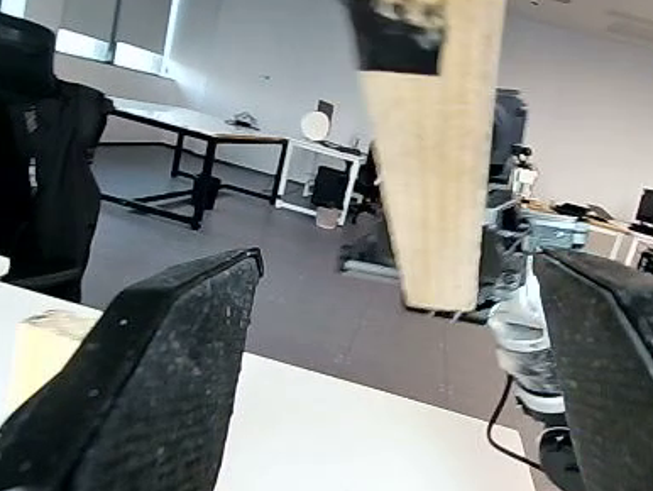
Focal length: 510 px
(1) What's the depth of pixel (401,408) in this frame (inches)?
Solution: 24.9 in
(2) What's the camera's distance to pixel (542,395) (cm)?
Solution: 35.5 cm
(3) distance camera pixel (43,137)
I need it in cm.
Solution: 116.1 cm
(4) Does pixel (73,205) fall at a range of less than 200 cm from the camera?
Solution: Yep
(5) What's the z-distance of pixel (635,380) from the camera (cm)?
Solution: 5.9 cm
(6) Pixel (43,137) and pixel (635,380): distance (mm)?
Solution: 1296 mm
